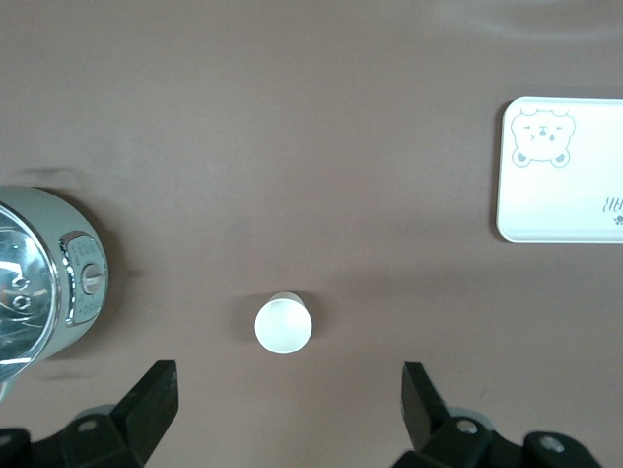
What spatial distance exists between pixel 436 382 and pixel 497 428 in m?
0.136

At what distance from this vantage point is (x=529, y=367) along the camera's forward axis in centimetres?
62.4

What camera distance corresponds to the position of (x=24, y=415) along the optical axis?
23.40 inches

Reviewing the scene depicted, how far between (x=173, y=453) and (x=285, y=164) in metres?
0.496

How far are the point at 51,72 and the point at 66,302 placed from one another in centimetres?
33.7

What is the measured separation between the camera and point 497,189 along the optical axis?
59.5cm

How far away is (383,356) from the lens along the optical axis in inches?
24.05

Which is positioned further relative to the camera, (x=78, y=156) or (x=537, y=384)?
(x=537, y=384)

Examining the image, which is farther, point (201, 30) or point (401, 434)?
point (401, 434)

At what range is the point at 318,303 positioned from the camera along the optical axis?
0.599 m

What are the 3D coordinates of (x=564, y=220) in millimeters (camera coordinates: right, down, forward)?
(402, -21, 601)

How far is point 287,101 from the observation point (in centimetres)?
57.0

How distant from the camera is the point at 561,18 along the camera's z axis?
0.577m

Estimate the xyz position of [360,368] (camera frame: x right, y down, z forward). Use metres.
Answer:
(0.078, 0.217, 0.611)

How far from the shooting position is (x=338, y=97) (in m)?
0.572

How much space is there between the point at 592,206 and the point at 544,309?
0.181m

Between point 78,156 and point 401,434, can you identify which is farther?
point 401,434

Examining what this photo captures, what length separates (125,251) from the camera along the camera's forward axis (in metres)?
0.579

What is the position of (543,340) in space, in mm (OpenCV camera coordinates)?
(383, 175, 620)

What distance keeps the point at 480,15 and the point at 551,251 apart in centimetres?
38.2

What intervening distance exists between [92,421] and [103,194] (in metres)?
0.532
